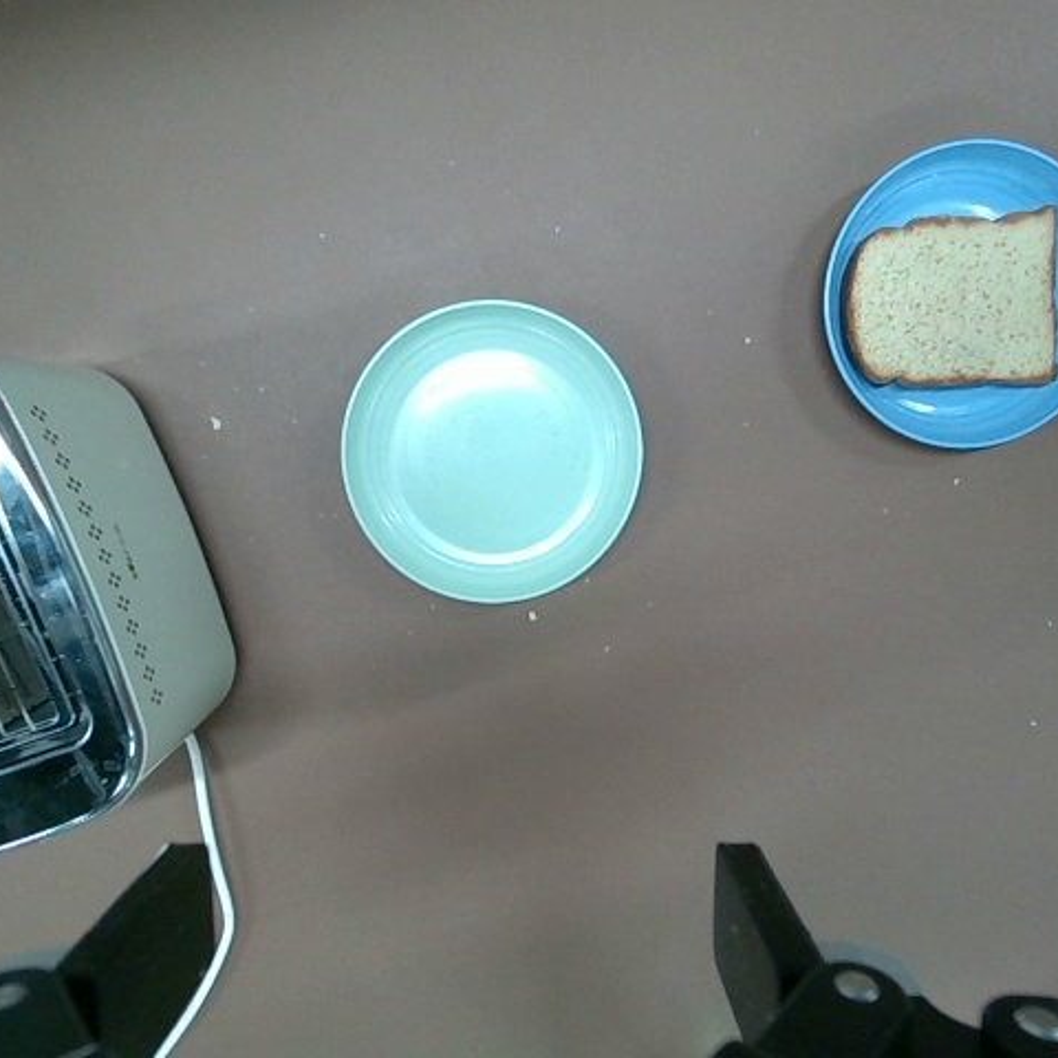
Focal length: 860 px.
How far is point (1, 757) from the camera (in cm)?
42.3
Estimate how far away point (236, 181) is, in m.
0.557
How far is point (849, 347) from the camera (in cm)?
56.9
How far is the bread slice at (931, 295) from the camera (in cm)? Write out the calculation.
True span ≈ 13.7 cm
Edge pixels: (845, 295), (1052, 295)
Span in pixels = 1052 - 845 = 207 px
Distance = focal length · true span / span in pixels = 860 · 13.7 / 207 = 56.9 cm
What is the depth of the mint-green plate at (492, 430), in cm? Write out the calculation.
True span ≈ 20.0 cm
Edge pixels: (492, 300), (492, 602)
Span in pixels = 602 - 300 = 302 px
Distance = focal length · true span / span in pixels = 860 · 20.0 / 302 = 57.0 cm
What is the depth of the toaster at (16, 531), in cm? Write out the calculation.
True span ≈ 24.4 cm
Edge pixels: (2, 358), (42, 837)
Span in pixels = √((42 - 2)² + (837 - 358)²) = 481 px
Distance = focal length · true span / span in pixels = 860 · 24.4 / 481 = 43.6 cm
